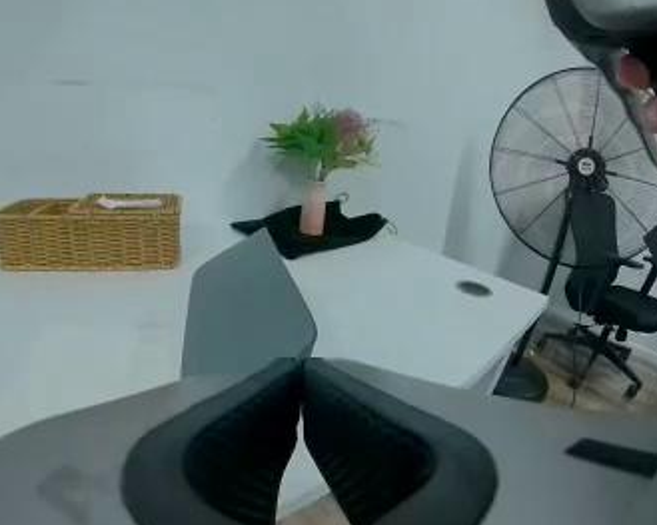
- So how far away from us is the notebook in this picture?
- I can't see the notebook here.
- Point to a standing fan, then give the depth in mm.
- column 570, row 168, 989 mm
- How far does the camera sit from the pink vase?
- 689 mm
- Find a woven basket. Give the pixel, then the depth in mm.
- column 88, row 236, 364 mm
